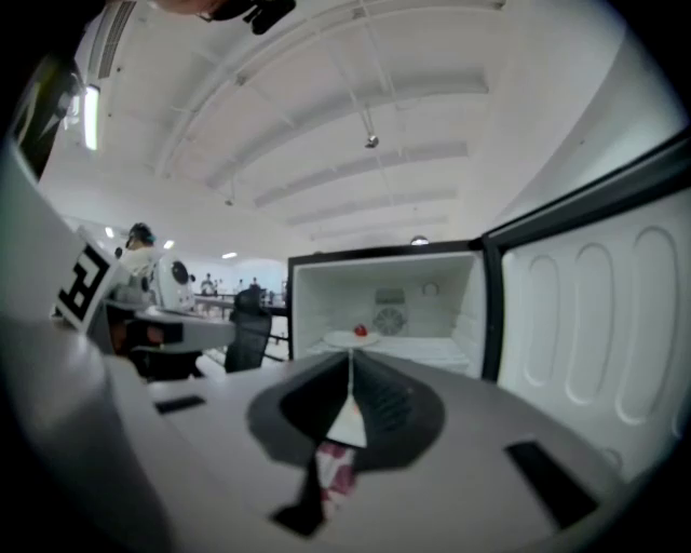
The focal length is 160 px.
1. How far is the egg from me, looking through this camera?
Not in the image
2. Locate the plate and estimate the distance from the camera (cm).
<354, 336>, 43.4 cm
